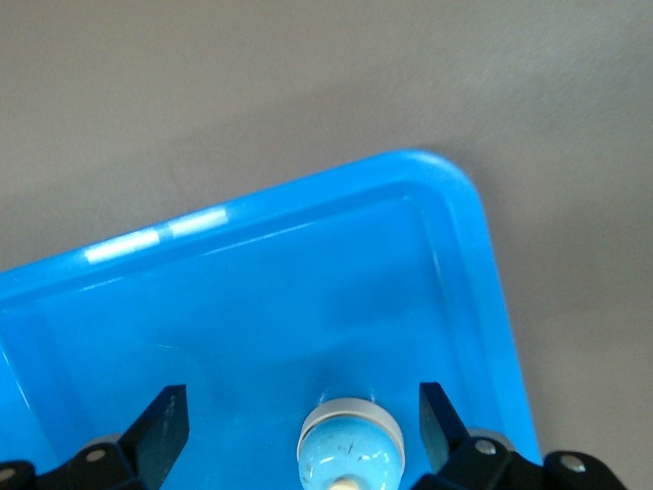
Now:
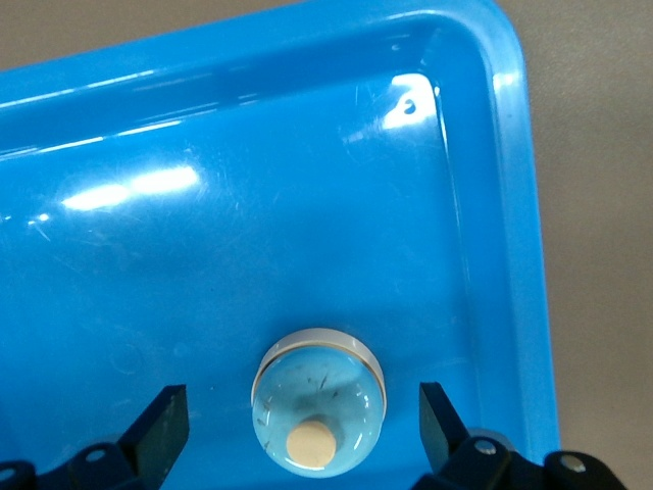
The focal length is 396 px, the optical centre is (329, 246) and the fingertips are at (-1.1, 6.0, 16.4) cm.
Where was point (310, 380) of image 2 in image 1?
[340, 447]
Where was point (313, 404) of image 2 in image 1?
[344, 467]
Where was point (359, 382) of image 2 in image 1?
[378, 445]
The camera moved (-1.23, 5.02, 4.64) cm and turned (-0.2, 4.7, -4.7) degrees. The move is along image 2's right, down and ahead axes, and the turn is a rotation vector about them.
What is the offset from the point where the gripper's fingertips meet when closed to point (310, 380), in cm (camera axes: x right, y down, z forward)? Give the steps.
Same point in image 1: (340, 447)
Lens distortion: small
Corrected for the turn = (340, 447) rotated by (0.2, -4.7, 4.7) degrees = (291, 445)
Disparity in y = 445 − 380 = 65 px
Pixels from centre = 445 − 246 = 199 px
Depth = (focal length × move down − pixels from centre × move ahead) / disparity = (396 × 5.02 − 199 × 4.64) / 65 = (1987.92 − 923.36) / 65 = 1064.56 / 65 = 16.4 cm
Right of the camera = (x − centre x) × depth / focal length = (310 − 329) × 16.4 / 396 = -0.8 cm
Down from the camera = (y − centre y) × depth / focal length = (380 − 246) × 16.4 / 396 = 5.5 cm
Offset = (right, down, depth) − fingertips = (-0.8, 5.5, 16.4) − (-1.1, 6.0, 16.4) = (0.3, -0.5, 0.0) cm
Between the fingers? yes
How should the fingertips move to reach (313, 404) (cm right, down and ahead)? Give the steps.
Same point in image 1: (344, 467)
Lens distortion: small
Corrected for the turn = (344, 467) rotated by (0.2, -4.7, 4.7) degrees = (293, 465)
Disparity in y = 465 − 404 = 61 px
Pixels from centre = 465 − 246 = 219 px
Depth = (focal length × move down − pixels from centre × move ahead) / disparity = (396 × 5.02 − 219 × 4.64) / 61 = (1987.92 − 1016.16) / 61 = 971.76 / 61 = 15.9 cm
Right of the camera = (x − centre x) × depth / focal length = (313 − 329) × 15.9 / 396 = -0.6 cm
Down from the camera = (y − centre y) × depth / focal length = (404 − 246) × 15.9 / 396 = 6.3 cm
Offset = (right, down, depth) − fingertips = (-0.6, 6.3, 15.9) − (-1.1, 6.0, 16.4) = (0.5, 0.3, -0.5) cm
Between the fingers? yes
